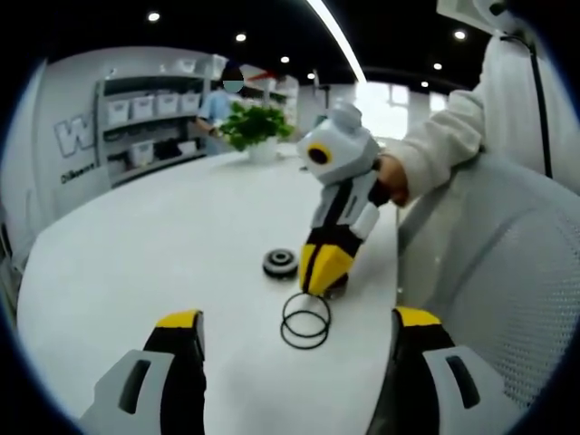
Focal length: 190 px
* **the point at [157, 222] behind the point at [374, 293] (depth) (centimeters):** 14.8
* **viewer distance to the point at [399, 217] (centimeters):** 36.1
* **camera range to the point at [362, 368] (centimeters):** 11.7
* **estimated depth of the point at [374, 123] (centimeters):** 419.0
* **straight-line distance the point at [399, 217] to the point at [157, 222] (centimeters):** 51.6
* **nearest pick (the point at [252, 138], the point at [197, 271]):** point at [197, 271]
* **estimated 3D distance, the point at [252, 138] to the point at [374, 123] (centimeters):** 461.8
